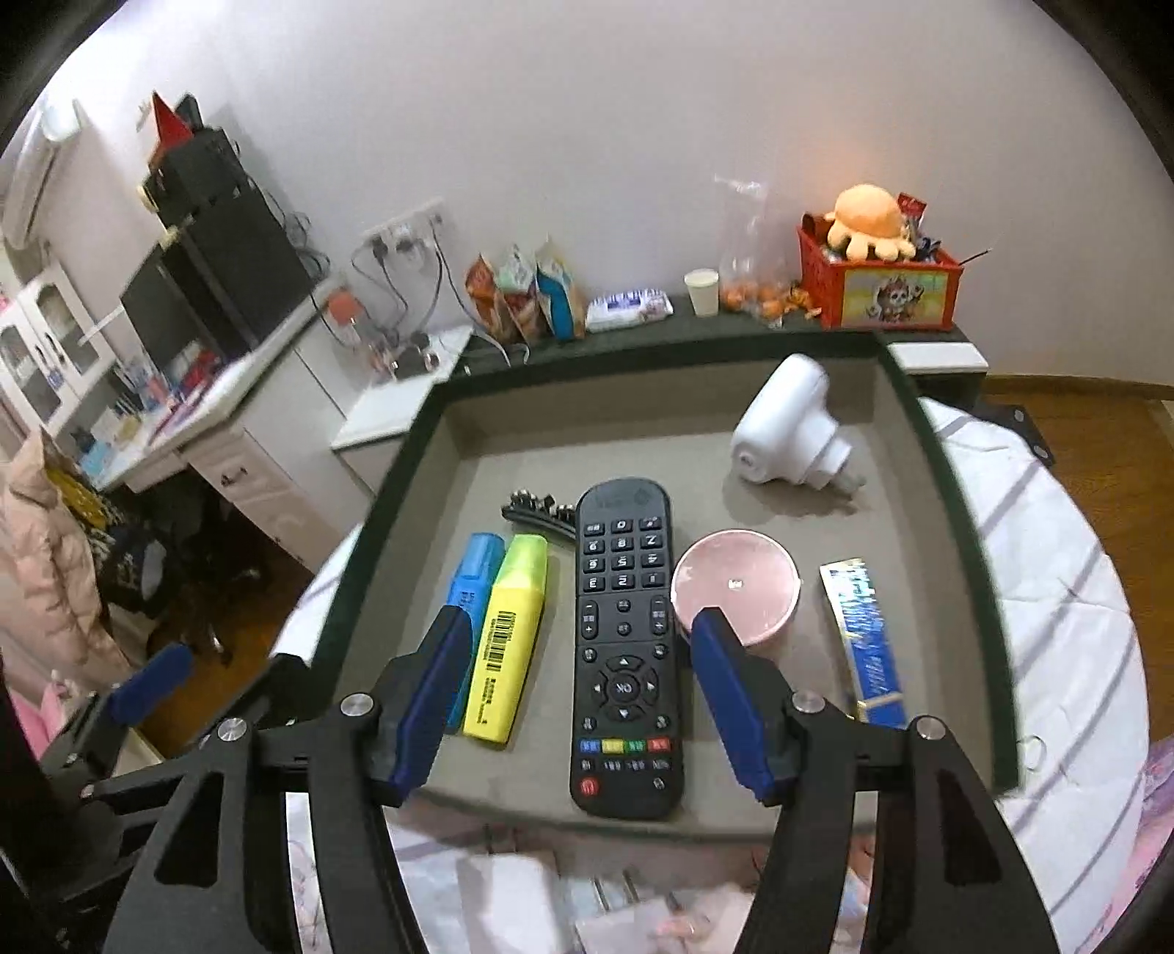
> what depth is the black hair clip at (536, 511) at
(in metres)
0.245 metres.
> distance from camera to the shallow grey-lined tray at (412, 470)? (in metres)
0.260 metres.
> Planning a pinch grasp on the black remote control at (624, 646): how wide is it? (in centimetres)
4.3 centimetres.
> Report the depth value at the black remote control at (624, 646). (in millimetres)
179 millimetres.
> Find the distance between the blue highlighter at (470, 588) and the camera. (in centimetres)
22.3 centimetres.
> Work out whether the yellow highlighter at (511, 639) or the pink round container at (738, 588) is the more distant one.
The yellow highlighter.
